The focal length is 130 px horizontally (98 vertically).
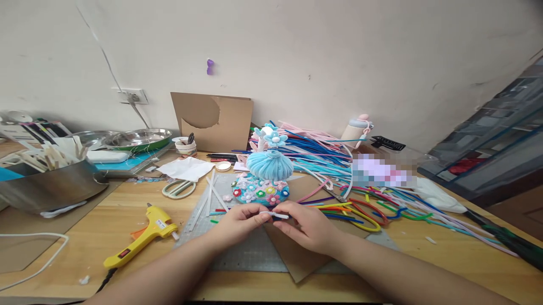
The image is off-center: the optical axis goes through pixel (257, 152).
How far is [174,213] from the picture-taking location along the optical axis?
33.4cm

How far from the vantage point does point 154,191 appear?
0.396m

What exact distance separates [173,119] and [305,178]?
2.022 feet

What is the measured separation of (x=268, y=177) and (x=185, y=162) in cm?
37.6

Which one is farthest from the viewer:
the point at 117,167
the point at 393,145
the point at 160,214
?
the point at 393,145

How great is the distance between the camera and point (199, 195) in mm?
398

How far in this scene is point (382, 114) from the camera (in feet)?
1.874

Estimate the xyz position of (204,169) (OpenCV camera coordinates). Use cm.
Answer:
(-18.6, 8.2, 47.5)

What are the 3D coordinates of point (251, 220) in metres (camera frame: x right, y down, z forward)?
(-0.010, 0.156, 0.230)

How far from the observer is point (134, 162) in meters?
0.443

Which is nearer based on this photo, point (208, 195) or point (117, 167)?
point (208, 195)

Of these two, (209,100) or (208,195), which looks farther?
(209,100)

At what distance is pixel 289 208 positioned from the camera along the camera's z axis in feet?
0.748

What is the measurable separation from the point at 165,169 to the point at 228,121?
319 mm

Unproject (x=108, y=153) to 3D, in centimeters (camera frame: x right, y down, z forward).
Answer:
(-49.3, 0.7, 44.5)

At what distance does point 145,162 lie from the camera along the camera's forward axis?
1.519 ft

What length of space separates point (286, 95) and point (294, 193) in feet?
1.551

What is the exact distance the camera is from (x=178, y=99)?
510 millimetres

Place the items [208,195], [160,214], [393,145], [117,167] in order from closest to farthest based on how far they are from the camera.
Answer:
[160,214] → [208,195] → [117,167] → [393,145]

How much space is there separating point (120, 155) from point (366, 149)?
96.4 centimetres

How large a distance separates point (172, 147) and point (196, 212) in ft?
1.400

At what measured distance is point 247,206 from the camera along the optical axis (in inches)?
9.78

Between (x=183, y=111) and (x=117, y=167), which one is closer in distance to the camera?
(x=117, y=167)
